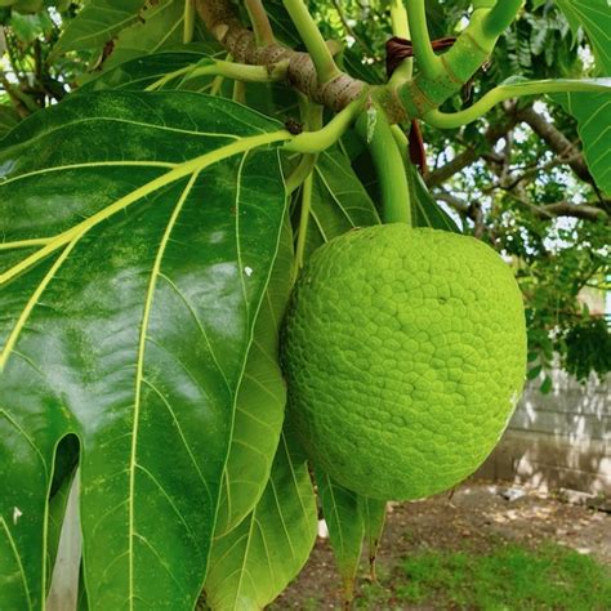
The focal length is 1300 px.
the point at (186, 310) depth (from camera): 67.9 cm
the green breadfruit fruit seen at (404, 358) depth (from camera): 75.1 cm
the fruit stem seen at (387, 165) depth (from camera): 82.8 cm
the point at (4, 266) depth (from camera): 68.4 cm
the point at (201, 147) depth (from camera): 74.5 cm
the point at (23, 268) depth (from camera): 68.2 cm
